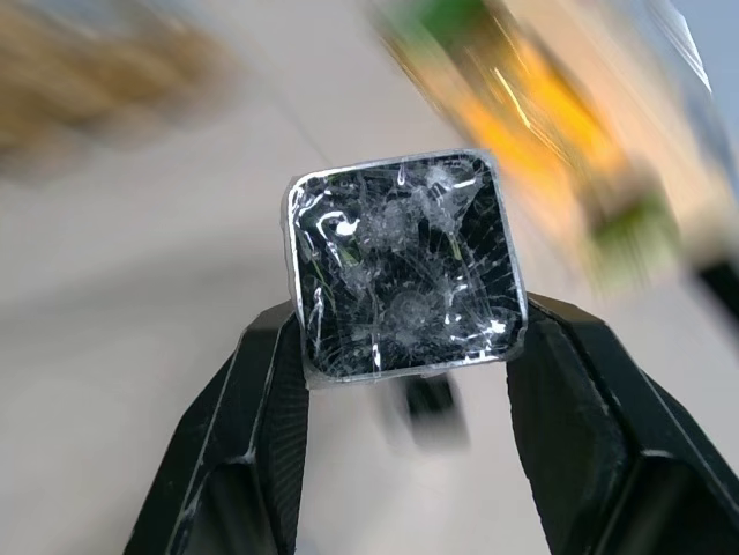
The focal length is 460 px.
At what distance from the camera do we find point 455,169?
9.0cm

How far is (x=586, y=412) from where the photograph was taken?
62 millimetres

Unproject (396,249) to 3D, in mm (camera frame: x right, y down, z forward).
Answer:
(6, -5, 87)

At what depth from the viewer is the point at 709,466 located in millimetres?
58

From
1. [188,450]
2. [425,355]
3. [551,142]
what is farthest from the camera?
[551,142]

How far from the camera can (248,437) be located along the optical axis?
61 mm

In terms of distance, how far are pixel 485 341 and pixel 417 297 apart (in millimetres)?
15

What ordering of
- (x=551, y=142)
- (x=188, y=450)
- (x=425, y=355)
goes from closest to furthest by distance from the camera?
(x=188, y=450), (x=425, y=355), (x=551, y=142)

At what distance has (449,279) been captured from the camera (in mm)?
85

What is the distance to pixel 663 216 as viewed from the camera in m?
0.39

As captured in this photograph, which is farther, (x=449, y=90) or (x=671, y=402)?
(x=449, y=90)

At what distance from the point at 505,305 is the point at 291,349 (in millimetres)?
40

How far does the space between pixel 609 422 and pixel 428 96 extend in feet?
1.36

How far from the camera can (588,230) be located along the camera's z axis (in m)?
0.43

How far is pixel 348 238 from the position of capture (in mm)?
88

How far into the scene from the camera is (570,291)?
0.40 meters

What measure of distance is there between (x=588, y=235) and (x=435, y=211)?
1.324 feet

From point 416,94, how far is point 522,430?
389 millimetres

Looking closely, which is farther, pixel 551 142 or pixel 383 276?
pixel 551 142

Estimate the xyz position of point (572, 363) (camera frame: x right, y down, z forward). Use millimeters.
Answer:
(31, 13, 68)

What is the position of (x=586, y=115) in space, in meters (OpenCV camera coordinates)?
(0.193, -0.140, 0.390)

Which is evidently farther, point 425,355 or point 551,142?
point 551,142
